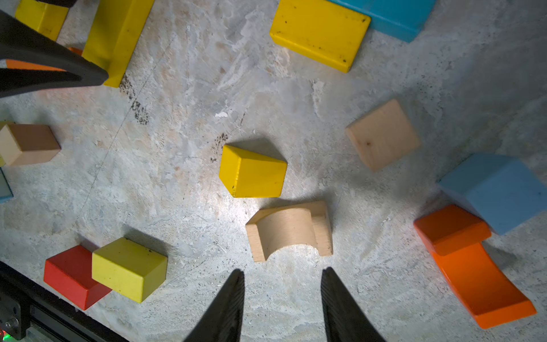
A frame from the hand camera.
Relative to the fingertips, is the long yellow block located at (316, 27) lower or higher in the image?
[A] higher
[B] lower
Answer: A
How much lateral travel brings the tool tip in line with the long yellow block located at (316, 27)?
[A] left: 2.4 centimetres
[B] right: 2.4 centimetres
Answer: B
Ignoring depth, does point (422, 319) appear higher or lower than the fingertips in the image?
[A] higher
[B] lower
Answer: B
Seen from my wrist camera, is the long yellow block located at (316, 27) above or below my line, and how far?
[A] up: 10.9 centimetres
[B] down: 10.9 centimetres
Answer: A
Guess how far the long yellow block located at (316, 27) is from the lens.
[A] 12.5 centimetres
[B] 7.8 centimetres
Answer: A
